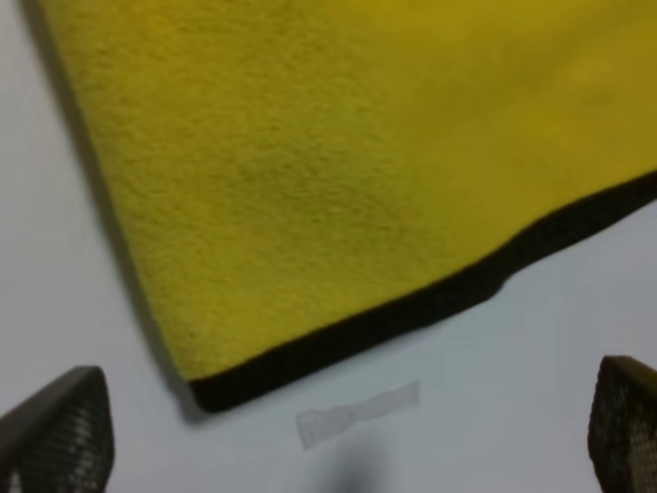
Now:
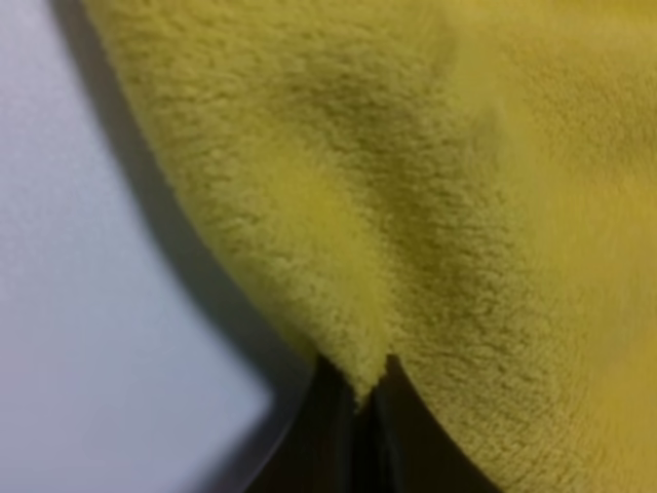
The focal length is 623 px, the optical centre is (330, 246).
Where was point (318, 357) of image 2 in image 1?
on the gripper
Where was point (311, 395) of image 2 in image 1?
on the gripper
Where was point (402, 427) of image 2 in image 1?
on the gripper
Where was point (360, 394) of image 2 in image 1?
moved
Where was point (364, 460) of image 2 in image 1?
on the gripper
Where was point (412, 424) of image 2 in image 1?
on the gripper
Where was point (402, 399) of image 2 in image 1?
on the gripper
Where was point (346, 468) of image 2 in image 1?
on the gripper
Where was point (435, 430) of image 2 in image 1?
on the gripper
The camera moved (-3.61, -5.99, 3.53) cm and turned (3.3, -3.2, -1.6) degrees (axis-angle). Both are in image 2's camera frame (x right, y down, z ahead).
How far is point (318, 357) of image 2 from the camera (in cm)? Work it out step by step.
Same point in image 1: it moves with the camera, so can't triangulate
Estimated depth ≈ 10.5 cm
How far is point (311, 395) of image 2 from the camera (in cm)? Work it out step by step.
Same point in image 1: it moves with the camera, so can't triangulate
Estimated depth ≈ 10.3 cm
